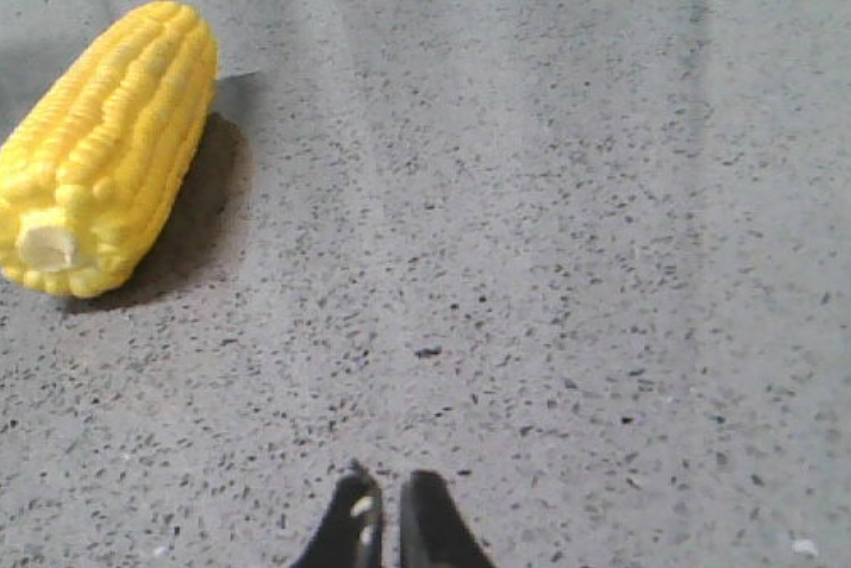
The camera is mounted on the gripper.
> Based on the wrist camera, what up or down move of the end effector aligns it with the yellow corn at (78, 190) (cm)? Return JSON. Use signs: + is down.
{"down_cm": -2.3}
> How far must the end effector move forward until its tips are level with the yellow corn at (78, 190) (cm)? Return JSON.
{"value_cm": 11.6}
> lateral offset of the yellow corn at (78, 190) from the gripper fingers (cm)? Return JSON. Count right as positive.
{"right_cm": -7.9}
